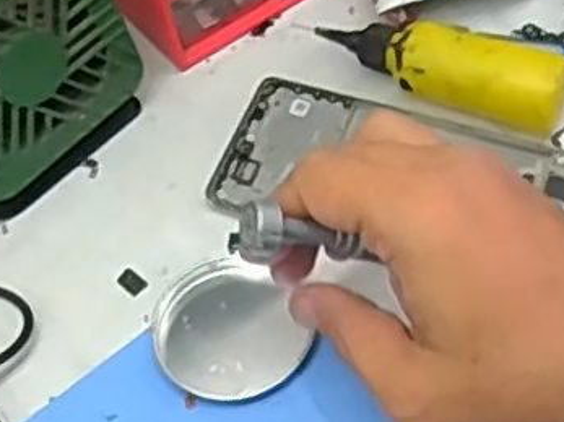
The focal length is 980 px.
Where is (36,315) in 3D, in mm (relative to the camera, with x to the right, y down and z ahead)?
(-104, 45, 426)

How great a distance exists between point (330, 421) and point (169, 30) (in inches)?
8.36

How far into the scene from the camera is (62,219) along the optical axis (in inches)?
17.92

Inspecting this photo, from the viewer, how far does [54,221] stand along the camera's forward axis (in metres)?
0.455

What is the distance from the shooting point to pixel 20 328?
41.9cm

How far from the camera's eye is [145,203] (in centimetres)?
45.3

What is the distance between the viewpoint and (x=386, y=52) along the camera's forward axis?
1.497ft

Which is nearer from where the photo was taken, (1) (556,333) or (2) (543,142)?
(1) (556,333)

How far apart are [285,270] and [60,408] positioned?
11.1 cm

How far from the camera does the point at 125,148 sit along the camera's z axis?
18.67 inches

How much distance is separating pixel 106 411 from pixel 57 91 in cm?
14.3

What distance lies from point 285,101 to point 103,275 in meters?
0.119

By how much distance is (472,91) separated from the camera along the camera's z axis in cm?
43.7

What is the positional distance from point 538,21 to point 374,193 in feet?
0.781

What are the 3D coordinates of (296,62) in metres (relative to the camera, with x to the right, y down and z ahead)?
(0.008, -0.072, 0.476)

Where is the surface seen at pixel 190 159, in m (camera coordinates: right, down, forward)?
(-0.042, -0.024, 0.462)

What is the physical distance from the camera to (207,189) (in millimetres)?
448

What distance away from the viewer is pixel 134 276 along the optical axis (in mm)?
430

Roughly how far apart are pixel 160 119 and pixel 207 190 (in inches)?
2.19
